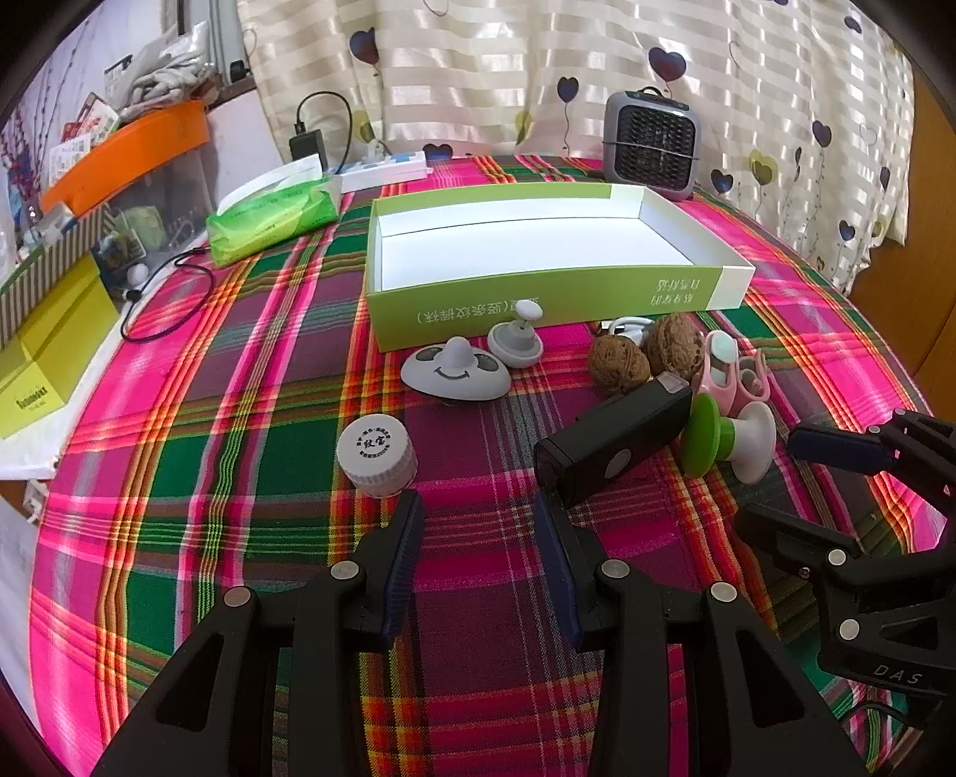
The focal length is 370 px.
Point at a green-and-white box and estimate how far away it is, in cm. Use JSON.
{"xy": [453, 257], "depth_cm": 23.8}
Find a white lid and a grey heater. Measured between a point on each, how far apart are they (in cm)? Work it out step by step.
White lid: pixel (373, 452), depth ≈ 12.3 cm
Grey heater: pixel (652, 133), depth ≈ 29.9 cm
Difference across the image ≈ 40.3 cm
Depth difference = 29.9 - 12.3 = 17.6 cm
Total distance = sqrt(difference across the image^2 + depth difference^2) = sqrt(40.3^2 + 17.6^2) = 44.0 cm
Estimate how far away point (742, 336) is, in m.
0.185
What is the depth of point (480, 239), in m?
0.256
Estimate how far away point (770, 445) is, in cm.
10.6
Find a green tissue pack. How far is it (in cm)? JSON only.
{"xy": [267, 219], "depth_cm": 27.3}
